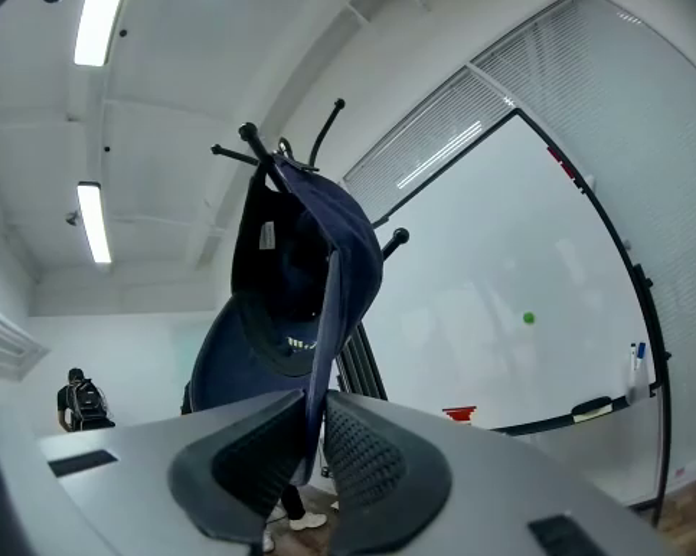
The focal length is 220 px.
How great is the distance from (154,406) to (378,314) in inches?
136.91

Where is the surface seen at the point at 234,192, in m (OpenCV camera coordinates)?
(-1.514, -1.190, 2.608)

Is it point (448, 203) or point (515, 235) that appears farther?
point (448, 203)

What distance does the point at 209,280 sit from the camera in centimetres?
363.7

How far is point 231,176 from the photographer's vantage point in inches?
90.64

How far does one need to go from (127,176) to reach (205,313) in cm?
251.2

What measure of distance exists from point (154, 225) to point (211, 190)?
3.513ft

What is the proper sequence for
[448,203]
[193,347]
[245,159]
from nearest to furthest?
1. [245,159]
2. [448,203]
3. [193,347]

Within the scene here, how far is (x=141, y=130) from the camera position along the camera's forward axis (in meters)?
1.377

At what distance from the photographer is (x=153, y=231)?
2.456 meters

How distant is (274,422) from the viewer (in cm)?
7.3

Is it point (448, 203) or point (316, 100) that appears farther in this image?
point (316, 100)

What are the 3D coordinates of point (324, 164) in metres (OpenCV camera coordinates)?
(-0.177, -0.964, 1.737)

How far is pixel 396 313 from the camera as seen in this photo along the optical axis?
0.911 metres

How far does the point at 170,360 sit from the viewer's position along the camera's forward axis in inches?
100.99

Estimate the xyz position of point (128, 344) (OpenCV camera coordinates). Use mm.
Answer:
(-3273, 999, 2225)

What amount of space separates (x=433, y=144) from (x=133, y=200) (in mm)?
3272

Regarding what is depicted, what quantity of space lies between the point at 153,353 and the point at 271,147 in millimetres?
3455

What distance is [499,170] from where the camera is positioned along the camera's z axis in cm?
64.5

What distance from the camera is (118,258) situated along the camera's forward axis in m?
2.421

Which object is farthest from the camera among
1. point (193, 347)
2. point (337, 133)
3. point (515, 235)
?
point (193, 347)

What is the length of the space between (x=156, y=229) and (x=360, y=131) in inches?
122.56

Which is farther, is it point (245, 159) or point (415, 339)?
point (415, 339)
